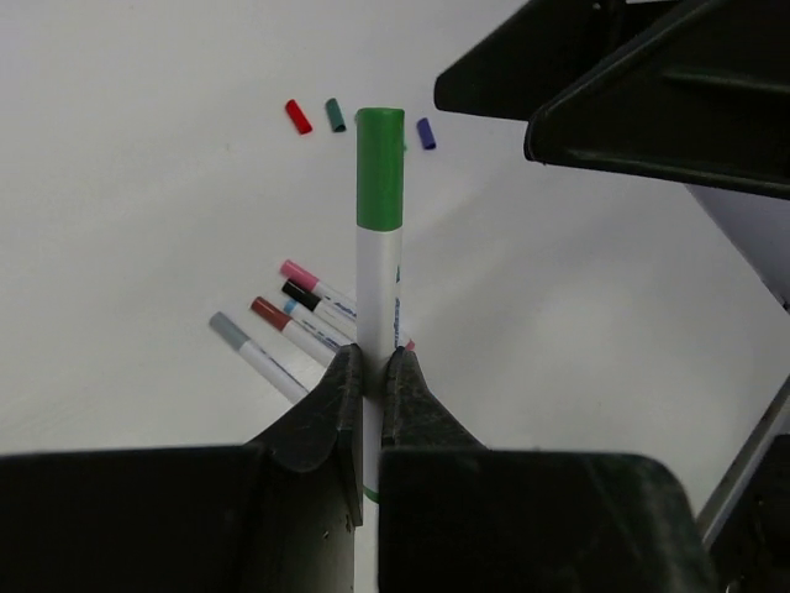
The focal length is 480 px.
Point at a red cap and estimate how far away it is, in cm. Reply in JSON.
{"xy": [262, 305], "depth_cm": 36.2}
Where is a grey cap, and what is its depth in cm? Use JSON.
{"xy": [220, 324], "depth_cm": 34.9}
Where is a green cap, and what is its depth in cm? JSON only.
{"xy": [379, 124], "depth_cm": 12.1}
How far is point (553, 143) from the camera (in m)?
0.125
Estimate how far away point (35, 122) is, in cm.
35.6
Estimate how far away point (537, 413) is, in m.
0.415
